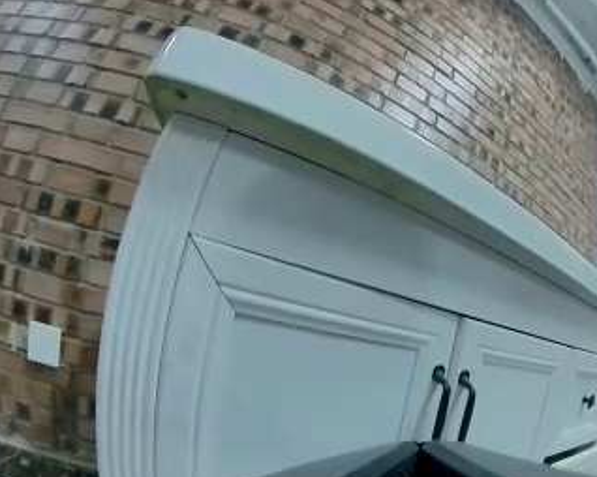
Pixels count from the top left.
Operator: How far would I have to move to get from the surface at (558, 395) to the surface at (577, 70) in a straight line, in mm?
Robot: Looks like 2201 millimetres.
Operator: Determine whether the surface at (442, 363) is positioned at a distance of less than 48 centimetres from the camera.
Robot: yes
